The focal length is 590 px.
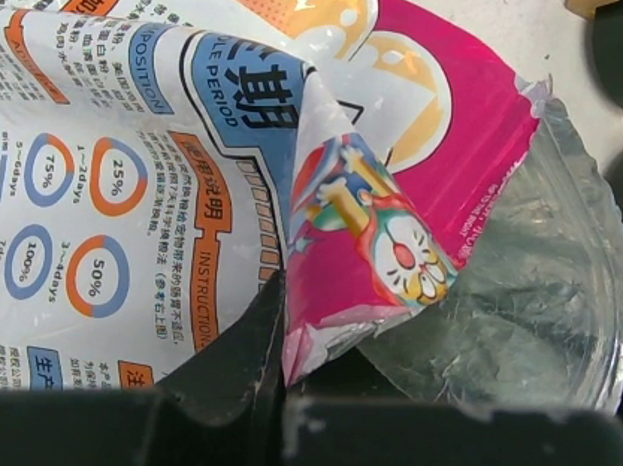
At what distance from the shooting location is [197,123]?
0.136 metres

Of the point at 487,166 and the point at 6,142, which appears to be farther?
the point at 6,142

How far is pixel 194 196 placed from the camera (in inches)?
5.92

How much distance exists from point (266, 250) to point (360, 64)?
50 millimetres

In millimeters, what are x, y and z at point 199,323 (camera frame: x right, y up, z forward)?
(-28, -23, 150)

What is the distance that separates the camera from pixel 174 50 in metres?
0.126

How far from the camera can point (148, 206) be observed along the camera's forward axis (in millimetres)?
155

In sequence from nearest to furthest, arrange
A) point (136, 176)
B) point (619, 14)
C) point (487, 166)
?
1. point (487, 166)
2. point (136, 176)
3. point (619, 14)

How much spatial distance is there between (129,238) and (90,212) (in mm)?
14

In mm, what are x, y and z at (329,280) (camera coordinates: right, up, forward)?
(3, -7, 92)

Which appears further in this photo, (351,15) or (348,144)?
(351,15)

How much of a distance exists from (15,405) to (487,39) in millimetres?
474

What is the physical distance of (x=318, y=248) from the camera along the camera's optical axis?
0.095 meters

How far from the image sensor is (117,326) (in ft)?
0.508

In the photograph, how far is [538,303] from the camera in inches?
6.91

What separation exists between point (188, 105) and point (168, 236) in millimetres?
38

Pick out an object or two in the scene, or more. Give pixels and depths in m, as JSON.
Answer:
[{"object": "pink-and-blue bag", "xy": [188, 109], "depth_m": 0.134}]

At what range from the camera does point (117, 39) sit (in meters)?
0.132
